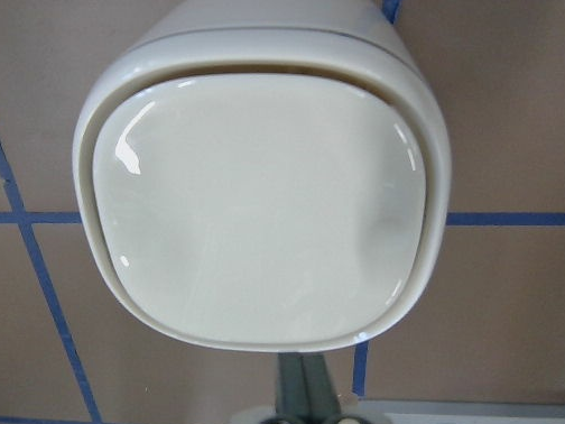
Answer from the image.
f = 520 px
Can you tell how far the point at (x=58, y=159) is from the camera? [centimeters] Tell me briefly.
The range from the camera to the point at (x=58, y=159) is 32.8 cm.
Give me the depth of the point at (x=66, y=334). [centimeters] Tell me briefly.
The depth of the point at (x=66, y=334) is 42.6 cm.
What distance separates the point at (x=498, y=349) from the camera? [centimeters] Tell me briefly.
The point at (x=498, y=349) appears at a camera distance of 40.2 cm.
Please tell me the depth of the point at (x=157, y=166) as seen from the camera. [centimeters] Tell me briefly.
The point at (x=157, y=166) appears at a camera distance of 16.6 cm.
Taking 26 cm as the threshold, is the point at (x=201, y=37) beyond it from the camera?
no
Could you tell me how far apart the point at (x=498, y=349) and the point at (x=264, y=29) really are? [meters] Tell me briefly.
The distance separating the point at (x=498, y=349) and the point at (x=264, y=29) is roughly 0.342 m.
